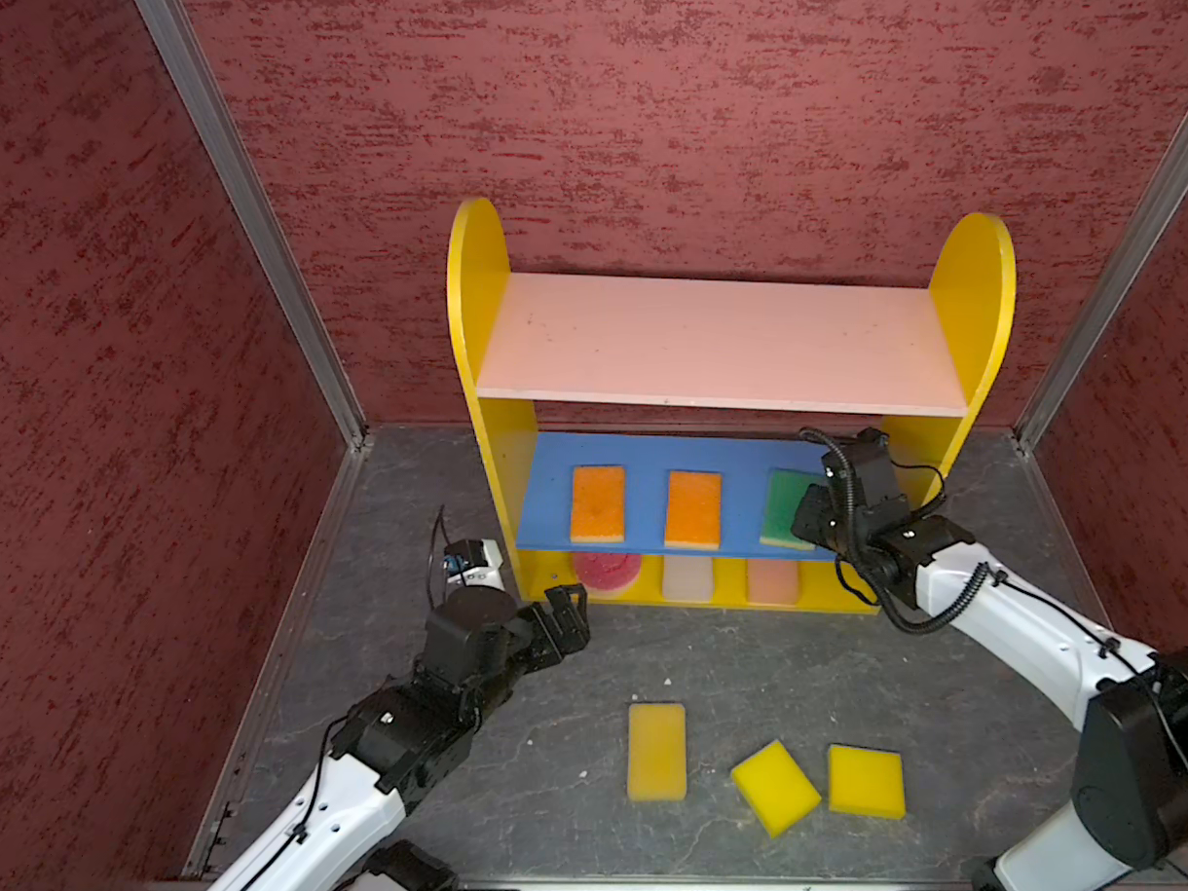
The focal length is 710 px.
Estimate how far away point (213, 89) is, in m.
0.84
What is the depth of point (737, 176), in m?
0.92
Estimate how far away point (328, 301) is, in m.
1.08
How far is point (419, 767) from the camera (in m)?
0.53
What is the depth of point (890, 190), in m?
0.93
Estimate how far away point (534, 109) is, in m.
0.85
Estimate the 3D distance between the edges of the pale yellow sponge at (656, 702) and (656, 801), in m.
0.12
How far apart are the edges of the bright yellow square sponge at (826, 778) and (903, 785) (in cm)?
9.1
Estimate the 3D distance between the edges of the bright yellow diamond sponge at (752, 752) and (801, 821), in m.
0.09
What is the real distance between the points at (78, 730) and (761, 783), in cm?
70.9
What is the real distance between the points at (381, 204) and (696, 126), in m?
0.44
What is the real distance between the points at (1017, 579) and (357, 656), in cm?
81.9
